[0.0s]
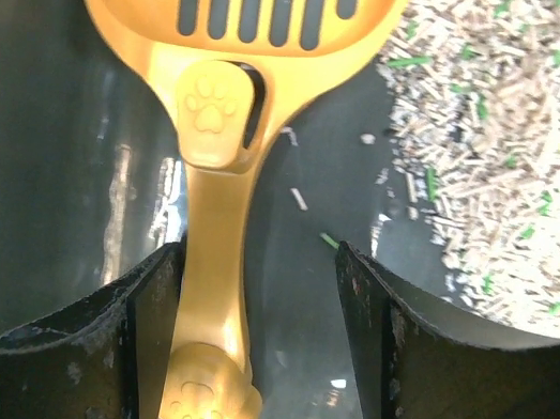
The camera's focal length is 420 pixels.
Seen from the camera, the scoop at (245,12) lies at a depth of 0.140 m.
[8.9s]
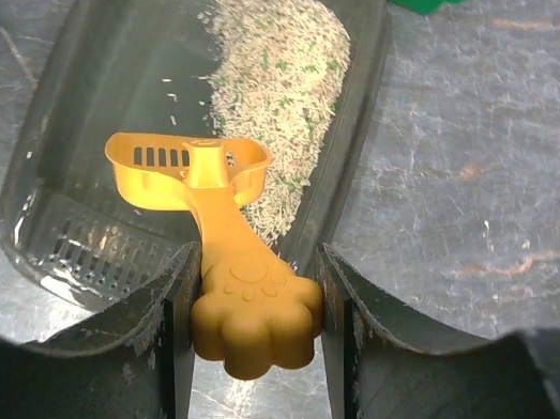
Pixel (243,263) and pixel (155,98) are 0.317 m apart.
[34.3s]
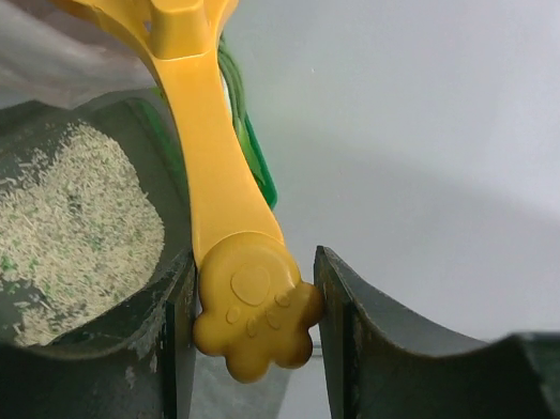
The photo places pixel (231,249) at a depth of 0.121 m.
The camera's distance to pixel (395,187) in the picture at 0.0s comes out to 0.150 m.
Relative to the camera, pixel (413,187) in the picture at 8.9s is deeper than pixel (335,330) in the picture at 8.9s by 0.317 m.
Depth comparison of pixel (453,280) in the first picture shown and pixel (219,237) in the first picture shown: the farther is pixel (453,280) in the first picture shown.
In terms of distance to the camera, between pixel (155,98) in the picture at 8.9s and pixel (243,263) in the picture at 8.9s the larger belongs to pixel (155,98) in the picture at 8.9s.
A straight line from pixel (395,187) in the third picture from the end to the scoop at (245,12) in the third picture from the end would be 0.080 m long.
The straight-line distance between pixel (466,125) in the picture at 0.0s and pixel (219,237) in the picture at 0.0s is 0.092 m.
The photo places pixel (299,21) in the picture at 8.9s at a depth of 0.407 m.
